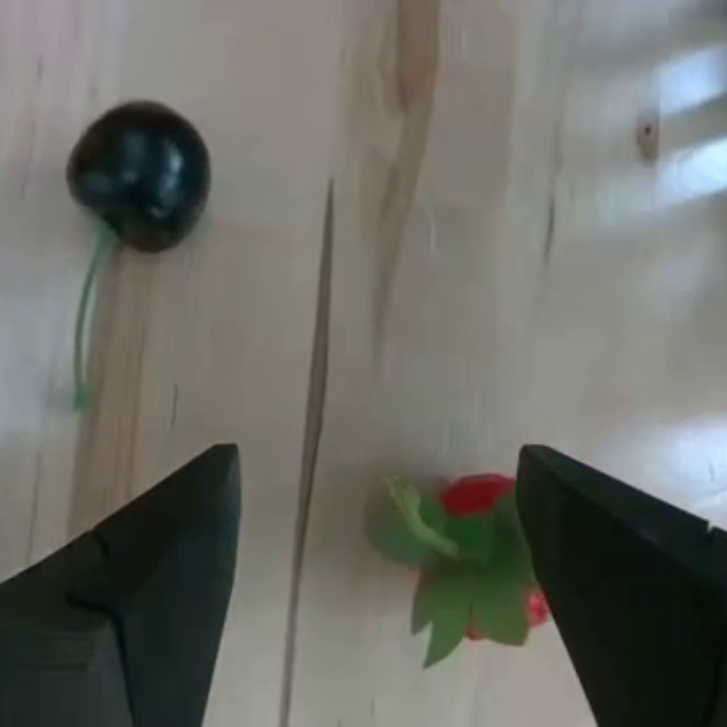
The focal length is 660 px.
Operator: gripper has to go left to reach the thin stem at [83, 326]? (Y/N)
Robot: Y
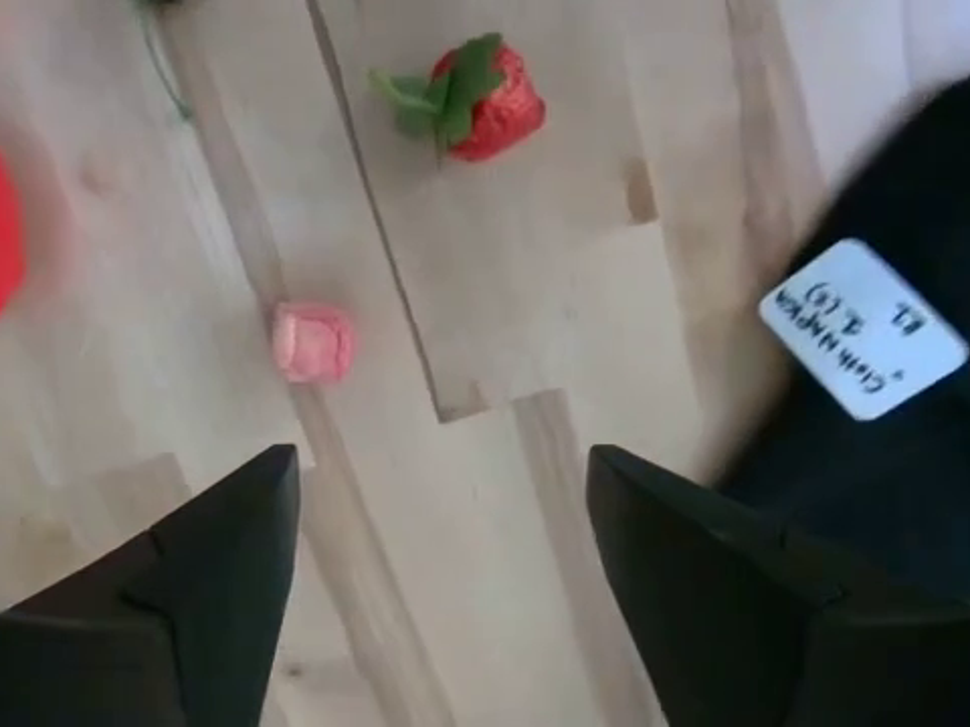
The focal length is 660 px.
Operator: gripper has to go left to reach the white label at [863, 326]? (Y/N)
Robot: N
